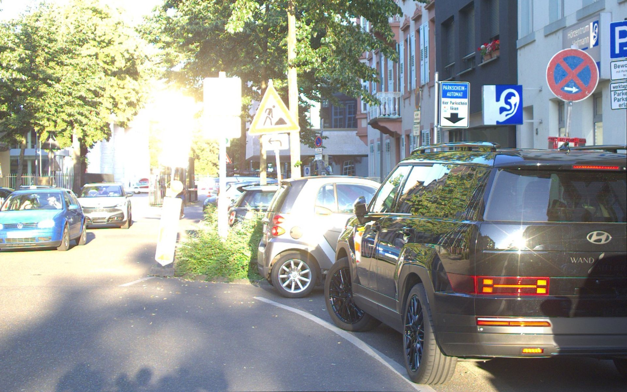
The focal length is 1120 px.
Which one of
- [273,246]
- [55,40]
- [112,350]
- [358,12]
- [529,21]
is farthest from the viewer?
[55,40]

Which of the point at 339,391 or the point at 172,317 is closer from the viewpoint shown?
the point at 339,391

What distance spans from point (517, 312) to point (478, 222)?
2.11 feet

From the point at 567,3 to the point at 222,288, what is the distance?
34.2 ft

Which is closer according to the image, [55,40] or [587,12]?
[587,12]

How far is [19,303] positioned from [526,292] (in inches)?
312

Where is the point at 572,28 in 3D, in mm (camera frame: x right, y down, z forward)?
(4928, -3061, 21078)

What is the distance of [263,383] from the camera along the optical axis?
8.13 meters

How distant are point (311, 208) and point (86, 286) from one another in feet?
12.5

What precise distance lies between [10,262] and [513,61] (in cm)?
1173

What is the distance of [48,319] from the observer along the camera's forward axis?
11708 millimetres

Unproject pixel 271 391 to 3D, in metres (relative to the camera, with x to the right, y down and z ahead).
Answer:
(-0.29, 1.40, 7.93)

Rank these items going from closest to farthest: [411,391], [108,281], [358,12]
[411,391] < [108,281] < [358,12]

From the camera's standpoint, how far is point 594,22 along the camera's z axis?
19261mm

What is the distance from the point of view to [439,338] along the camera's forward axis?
7.75m

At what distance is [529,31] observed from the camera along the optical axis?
24355 mm

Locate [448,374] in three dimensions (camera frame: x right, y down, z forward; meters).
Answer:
(0.96, 1.27, 7.83)

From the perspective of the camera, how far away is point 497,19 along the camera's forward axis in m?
27.2

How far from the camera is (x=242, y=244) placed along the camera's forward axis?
17.8 metres

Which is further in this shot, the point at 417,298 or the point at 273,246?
the point at 273,246

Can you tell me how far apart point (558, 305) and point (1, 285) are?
424 inches

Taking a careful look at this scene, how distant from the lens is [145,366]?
29.7 ft

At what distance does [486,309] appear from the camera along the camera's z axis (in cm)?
723
